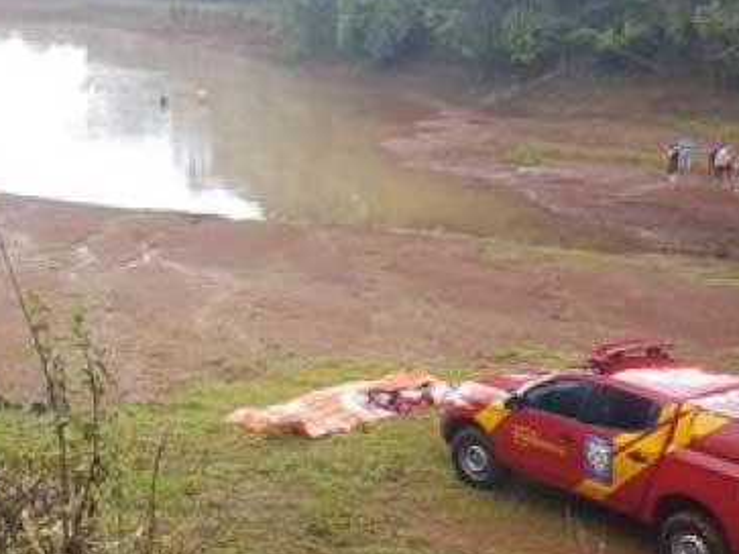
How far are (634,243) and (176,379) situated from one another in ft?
39.8

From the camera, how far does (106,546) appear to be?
477cm

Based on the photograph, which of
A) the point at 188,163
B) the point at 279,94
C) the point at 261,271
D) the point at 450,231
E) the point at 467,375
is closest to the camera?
the point at 467,375

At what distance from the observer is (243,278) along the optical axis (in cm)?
2075

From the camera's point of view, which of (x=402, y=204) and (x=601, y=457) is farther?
(x=402, y=204)

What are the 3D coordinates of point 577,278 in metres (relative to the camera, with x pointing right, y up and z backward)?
(3.33, -0.02, -20.66)

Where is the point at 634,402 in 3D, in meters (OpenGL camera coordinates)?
(1.98, -0.94, -9.64)

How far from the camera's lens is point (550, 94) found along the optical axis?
44.0 m

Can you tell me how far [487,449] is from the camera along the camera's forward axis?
10720 millimetres

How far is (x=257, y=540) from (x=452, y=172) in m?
24.3

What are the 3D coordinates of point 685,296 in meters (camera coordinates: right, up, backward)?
(4.78, -0.29, -19.62)

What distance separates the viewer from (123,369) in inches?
613

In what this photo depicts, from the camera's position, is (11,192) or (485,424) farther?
(11,192)

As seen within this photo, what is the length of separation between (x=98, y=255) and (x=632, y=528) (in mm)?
14297

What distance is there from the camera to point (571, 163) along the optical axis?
109 ft

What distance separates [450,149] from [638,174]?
22.3 feet

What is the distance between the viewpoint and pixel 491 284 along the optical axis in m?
20.4

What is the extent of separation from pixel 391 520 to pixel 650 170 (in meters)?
23.1

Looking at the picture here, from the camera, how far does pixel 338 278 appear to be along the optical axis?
20844mm

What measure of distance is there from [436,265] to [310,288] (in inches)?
102

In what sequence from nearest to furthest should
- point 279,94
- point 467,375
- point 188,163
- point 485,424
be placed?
point 485,424 < point 467,375 < point 188,163 < point 279,94

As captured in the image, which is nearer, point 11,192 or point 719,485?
point 719,485

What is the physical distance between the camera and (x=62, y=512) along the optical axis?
18.3ft
